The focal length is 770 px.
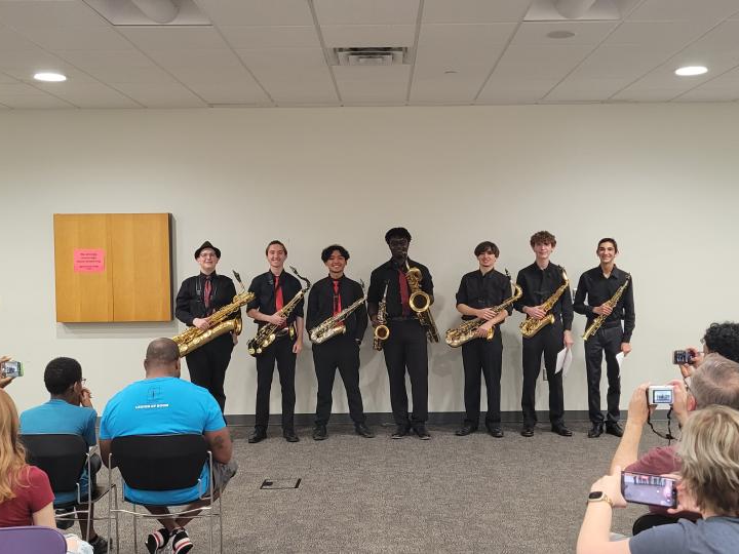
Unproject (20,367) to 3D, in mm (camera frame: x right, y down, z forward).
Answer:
(-1760, 459, 3993)

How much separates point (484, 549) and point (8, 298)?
546 centimetres

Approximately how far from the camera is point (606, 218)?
7.26 m

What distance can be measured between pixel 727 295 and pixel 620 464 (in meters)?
5.62

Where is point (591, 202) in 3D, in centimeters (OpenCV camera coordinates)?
(212, -71, 726)

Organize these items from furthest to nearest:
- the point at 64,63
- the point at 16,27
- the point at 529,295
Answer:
the point at 529,295, the point at 64,63, the point at 16,27

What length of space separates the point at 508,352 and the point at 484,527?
306cm

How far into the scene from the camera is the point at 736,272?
23.8 ft

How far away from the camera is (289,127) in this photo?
7.36 metres

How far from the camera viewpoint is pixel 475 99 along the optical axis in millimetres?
6954

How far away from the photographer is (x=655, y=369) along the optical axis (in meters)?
7.27

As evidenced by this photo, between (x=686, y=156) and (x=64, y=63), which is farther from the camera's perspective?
(x=686, y=156)

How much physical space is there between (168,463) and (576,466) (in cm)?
337

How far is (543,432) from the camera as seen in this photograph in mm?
6874

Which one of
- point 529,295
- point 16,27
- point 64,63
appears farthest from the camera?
point 529,295

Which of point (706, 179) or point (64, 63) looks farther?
point (706, 179)

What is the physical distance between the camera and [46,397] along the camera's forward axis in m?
7.60

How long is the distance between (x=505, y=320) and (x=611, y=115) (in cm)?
222

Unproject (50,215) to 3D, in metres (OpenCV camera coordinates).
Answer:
(-3.01, -0.58, 7.47)

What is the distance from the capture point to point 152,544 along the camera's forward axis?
383cm

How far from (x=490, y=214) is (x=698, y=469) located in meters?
5.59

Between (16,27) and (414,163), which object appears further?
(414,163)

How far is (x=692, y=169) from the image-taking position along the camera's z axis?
7.21m
